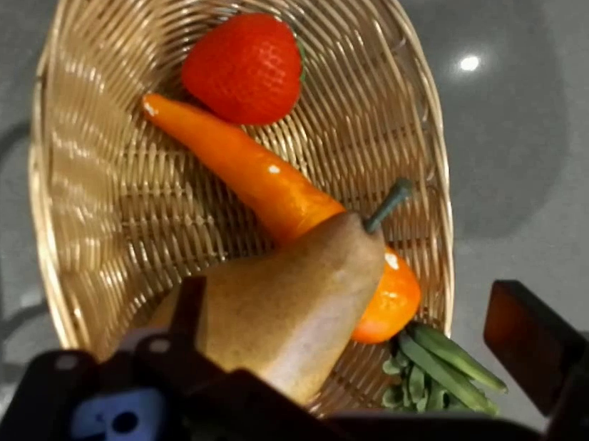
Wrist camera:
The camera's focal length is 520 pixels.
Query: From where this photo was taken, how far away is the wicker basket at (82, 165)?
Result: about 192mm
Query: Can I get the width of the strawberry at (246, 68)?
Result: about 47mm
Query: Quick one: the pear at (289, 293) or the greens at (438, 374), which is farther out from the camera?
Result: the greens
